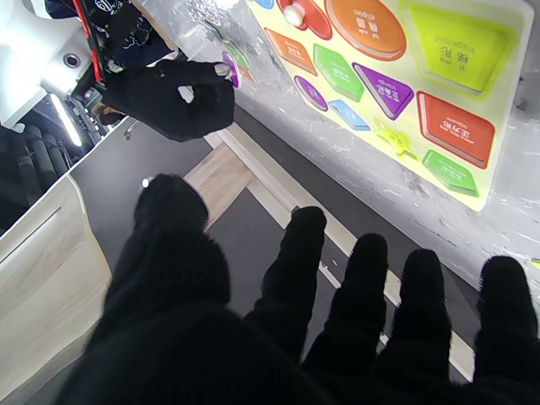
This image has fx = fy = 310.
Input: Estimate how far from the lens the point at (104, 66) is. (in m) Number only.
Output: 0.320
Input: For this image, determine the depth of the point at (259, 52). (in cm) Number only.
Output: 31.4
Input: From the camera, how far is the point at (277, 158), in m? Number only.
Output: 0.776
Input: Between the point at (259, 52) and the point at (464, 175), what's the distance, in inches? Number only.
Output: 9.1
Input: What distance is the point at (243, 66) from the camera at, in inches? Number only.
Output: 15.3
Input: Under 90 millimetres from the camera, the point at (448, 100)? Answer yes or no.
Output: No.
